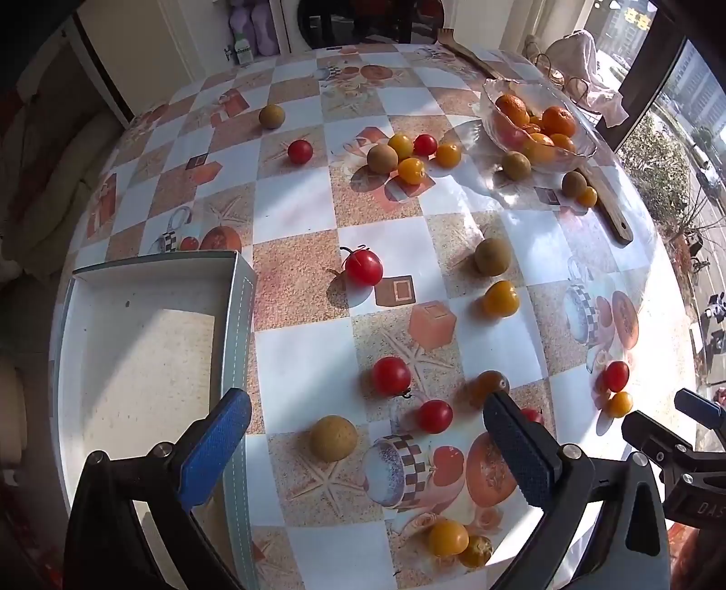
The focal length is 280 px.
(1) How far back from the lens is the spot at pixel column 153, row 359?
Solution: about 165 mm
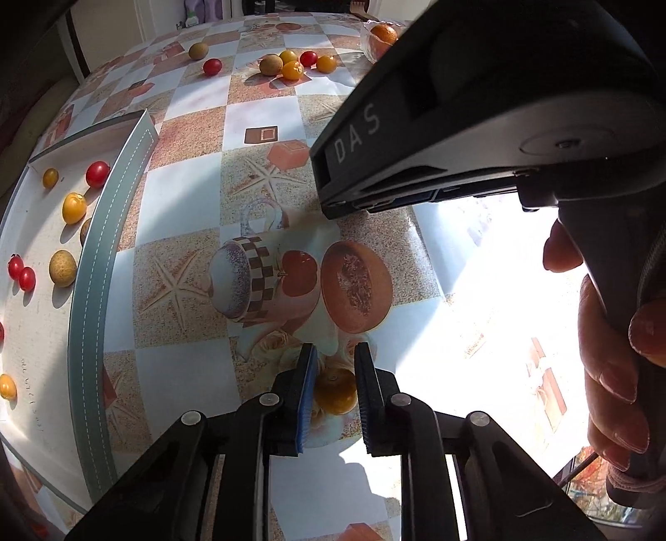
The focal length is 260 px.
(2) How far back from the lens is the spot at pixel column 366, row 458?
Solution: about 119 mm
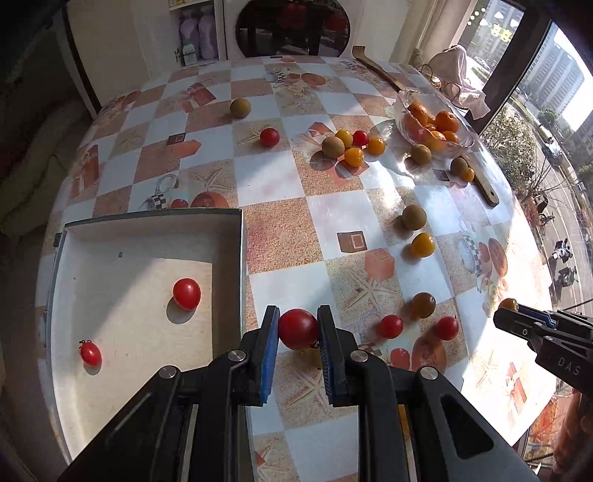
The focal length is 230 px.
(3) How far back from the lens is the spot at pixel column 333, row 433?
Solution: about 142 mm
